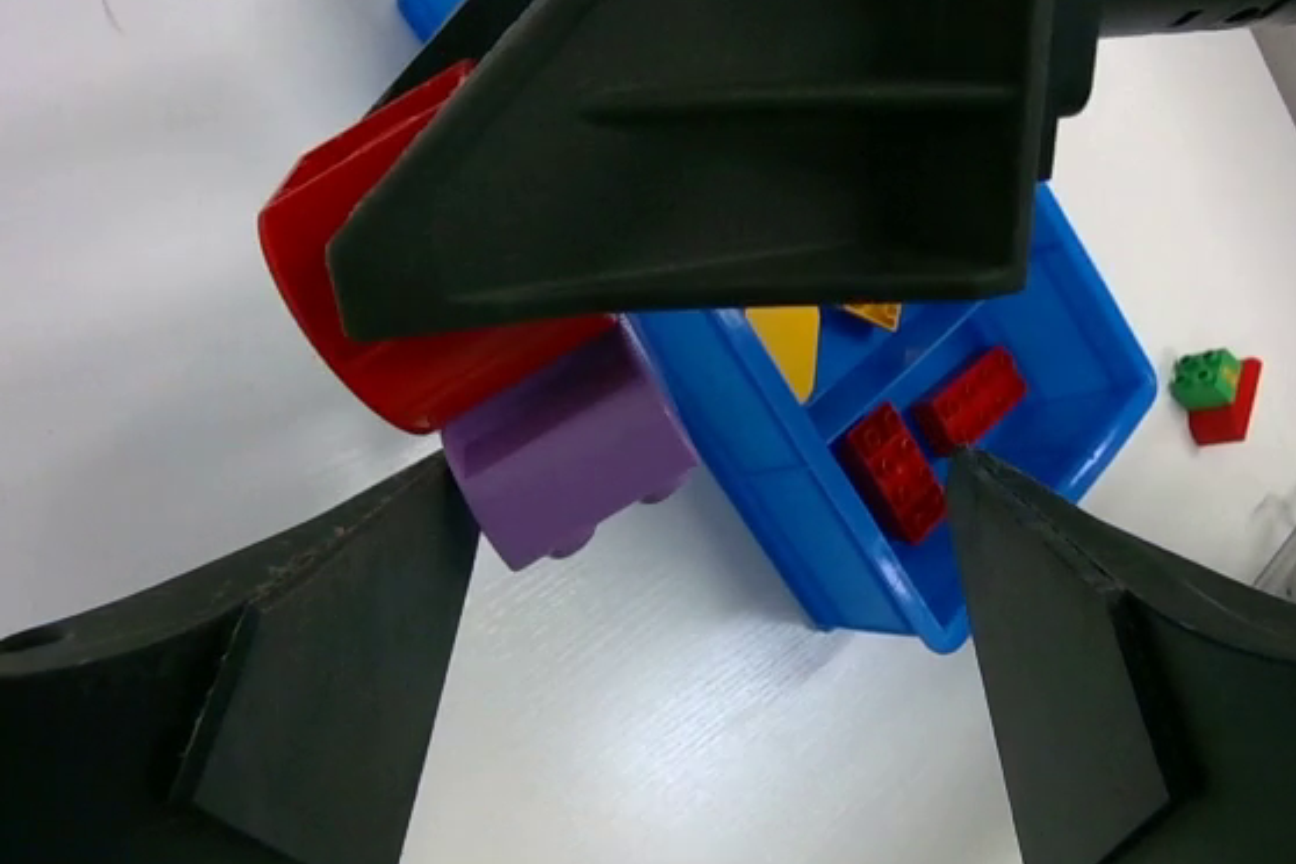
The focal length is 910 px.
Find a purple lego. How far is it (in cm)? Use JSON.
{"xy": [581, 442], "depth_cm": 12.5}
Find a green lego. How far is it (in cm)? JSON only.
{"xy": [1204, 379], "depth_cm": 57.8}
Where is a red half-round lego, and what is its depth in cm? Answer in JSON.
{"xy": [421, 379], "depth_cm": 12.0}
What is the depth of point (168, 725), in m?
0.071
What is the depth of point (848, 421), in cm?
38.3
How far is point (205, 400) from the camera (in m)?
0.311
